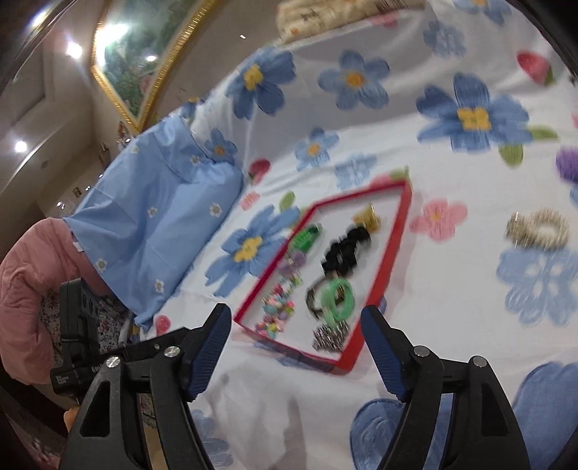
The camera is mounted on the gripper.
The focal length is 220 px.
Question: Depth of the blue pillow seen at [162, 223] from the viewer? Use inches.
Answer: 27.8 in

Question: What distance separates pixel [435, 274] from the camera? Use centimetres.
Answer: 20.0 cm

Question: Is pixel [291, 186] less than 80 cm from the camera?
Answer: yes

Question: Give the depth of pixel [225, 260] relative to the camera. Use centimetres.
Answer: 55.3 cm

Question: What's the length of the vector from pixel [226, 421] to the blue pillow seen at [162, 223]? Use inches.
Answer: 28.5 in

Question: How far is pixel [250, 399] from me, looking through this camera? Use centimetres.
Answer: 18.3 cm

